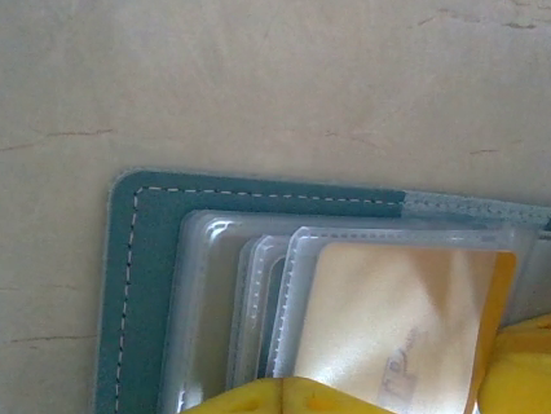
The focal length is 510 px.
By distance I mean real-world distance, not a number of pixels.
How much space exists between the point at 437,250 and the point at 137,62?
66 millimetres

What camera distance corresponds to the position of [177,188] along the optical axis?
8.4 cm

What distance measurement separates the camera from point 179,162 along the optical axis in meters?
0.084

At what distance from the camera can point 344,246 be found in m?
0.093

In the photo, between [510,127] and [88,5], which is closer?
[88,5]

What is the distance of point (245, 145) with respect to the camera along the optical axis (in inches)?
3.47

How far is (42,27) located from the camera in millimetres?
69

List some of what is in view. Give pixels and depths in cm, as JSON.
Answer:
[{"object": "yellow card", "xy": [400, 329], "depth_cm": 10.2}]

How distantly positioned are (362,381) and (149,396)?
0.042 meters

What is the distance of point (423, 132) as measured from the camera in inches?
4.13

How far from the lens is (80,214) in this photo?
79 millimetres

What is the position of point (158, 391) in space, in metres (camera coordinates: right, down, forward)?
(-0.021, 0.033, 0.090)

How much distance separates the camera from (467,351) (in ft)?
0.364

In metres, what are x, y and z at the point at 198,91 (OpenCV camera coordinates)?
(-0.012, -0.019, 0.082)

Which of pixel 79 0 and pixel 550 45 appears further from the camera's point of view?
pixel 550 45

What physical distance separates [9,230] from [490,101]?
9.7cm

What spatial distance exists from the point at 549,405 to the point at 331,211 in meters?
0.057

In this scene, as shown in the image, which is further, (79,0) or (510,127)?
(510,127)
